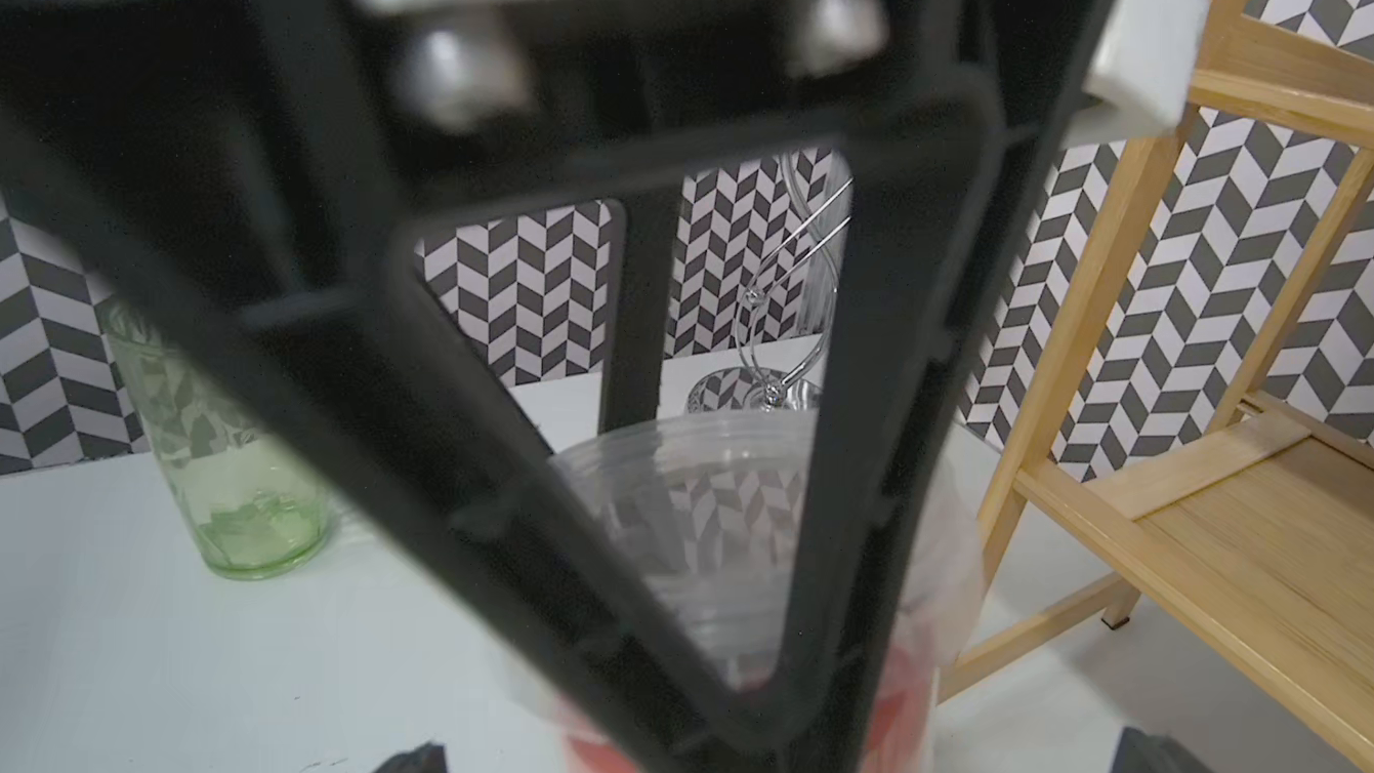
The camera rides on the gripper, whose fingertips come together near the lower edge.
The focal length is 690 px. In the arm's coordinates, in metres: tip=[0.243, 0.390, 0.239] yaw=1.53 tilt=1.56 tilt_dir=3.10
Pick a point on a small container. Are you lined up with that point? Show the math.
Small container: pixel (250, 498)
Where the gripper would land if lowered straight down: (723, 761)
Error right in the image ≈ -0.212 m
Error up in the image ≈ 0.215 m
Image right, in the arm's axes = (cos(yaw), sin(yaw)) = (cos(1.53), sin(1.53)) = (0.041, 0.999)
Image up, in the arm's axes = (-sin(yaw), cos(yaw)) = (-0.999, 0.041)
Move = error right × image right + error up × image up = -0.212 × (0.041, 0.999) + 0.215 × (-0.999, 0.041) = (-0.223, -0.203) m
New position = tip + move = (0.243, 0.390) + (-0.223, -0.203) = (0.020, 0.187) m
Distance to move = √((-0.223)² + (-0.203)²) = 0.302 m
Lined up (within 0.02 m)? 0.302 ≥ 0.02, so no
